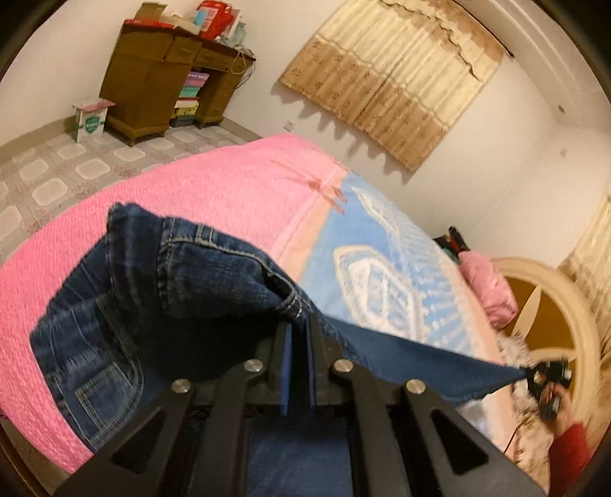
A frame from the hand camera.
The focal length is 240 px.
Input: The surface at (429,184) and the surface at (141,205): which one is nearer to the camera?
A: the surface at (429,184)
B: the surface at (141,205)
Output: B
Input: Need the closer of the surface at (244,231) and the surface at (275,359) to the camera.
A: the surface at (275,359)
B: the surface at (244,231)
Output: A
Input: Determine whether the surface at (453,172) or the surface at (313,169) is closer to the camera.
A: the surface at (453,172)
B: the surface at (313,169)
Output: B
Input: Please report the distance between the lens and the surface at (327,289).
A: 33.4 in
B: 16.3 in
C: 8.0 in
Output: B
